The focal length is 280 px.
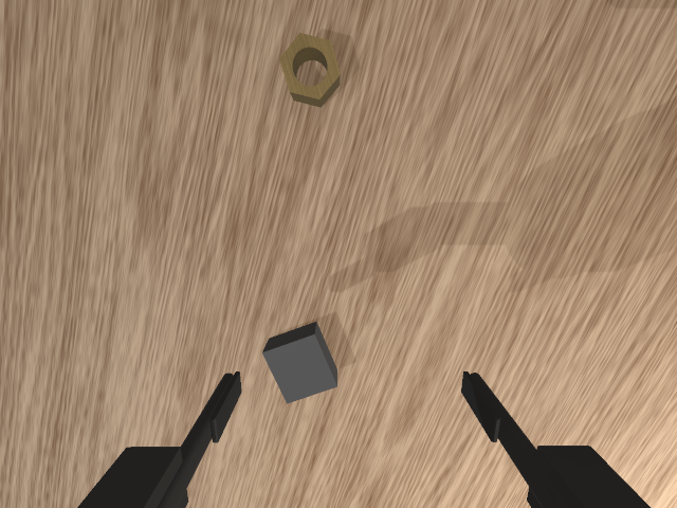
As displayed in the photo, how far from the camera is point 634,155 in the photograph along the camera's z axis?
0.16 m

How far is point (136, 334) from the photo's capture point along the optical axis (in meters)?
0.18

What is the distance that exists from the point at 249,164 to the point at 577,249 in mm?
197

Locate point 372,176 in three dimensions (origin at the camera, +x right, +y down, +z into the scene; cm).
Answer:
(1.9, -4.4, 15.8)

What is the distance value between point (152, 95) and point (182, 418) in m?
0.20

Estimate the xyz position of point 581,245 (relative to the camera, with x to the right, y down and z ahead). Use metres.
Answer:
(0.144, -0.005, 0.167)

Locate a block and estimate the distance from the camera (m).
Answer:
(300, 362), 0.164 m

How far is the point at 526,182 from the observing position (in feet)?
0.52

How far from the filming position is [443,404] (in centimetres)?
19.0

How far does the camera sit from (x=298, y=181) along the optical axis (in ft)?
0.52

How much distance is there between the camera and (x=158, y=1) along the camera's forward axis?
139mm

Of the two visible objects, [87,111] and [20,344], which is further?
[20,344]

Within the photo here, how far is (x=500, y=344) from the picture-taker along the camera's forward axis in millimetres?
181

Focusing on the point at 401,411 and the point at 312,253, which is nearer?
the point at 312,253

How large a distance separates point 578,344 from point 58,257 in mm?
325

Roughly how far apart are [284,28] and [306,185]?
0.08m

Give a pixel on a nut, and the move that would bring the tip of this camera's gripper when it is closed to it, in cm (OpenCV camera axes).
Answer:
(304, 54), offset (-2.2, -15.2, 1.7)

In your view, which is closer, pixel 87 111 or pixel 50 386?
pixel 87 111

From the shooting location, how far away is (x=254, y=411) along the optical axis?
19.0 cm
